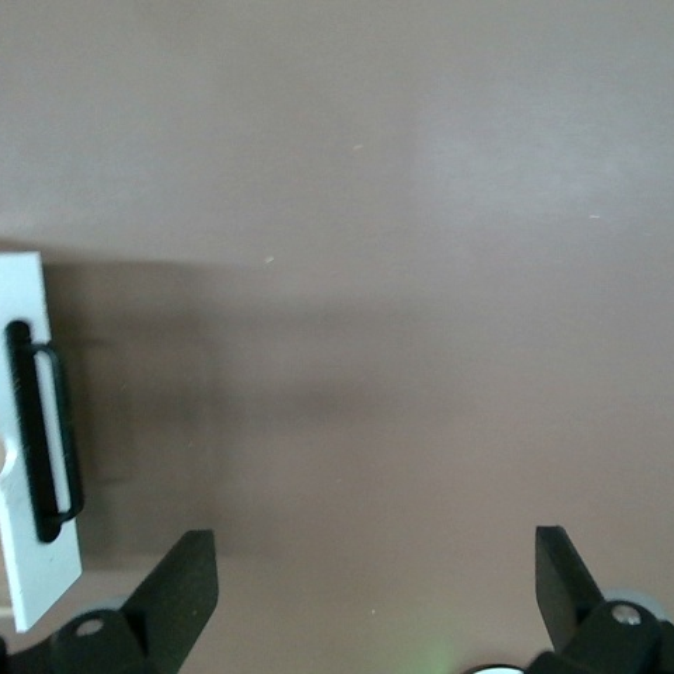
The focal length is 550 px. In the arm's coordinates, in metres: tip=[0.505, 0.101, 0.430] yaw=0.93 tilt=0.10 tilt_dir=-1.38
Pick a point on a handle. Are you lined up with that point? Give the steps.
Handle: pixel (51, 518)
Going straight down, the gripper lands at: (424, 318)
Error right in the image ≈ -0.323 m
Error up in the image ≈ -0.151 m
Image right, in the arm's axes = (cos(yaw), sin(yaw)) = (cos(0.93), sin(0.93)) = (0.598, 0.802)
Image up, in the arm's axes = (-sin(yaw), cos(yaw)) = (-0.802, 0.598)
Move = error right · image right + error up · image up = -0.323 · (0.598, 0.802) + (-0.151) · (-0.802, 0.598) = (-0.072, -0.349) m
Target = tip + move = (0.505, 0.101) + (-0.072, -0.349) = (0.433, -0.248) m
Length of the move = √((-0.072)² + (-0.349)²) = 0.356 m
Lined up (within 0.02 m)? 0.356 ≥ 0.02, so no
